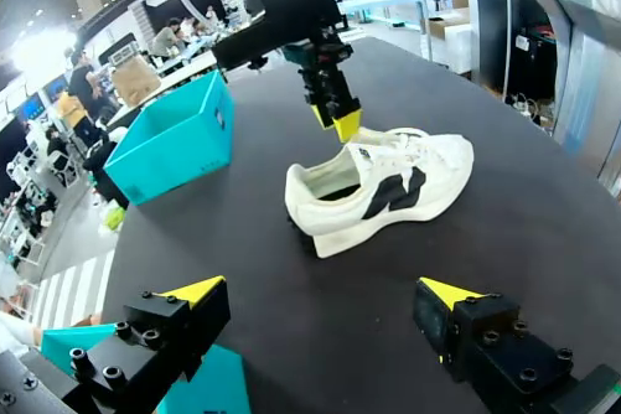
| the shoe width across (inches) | 5 |
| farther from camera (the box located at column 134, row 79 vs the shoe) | box |
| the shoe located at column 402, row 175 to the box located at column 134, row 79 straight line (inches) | 91 |
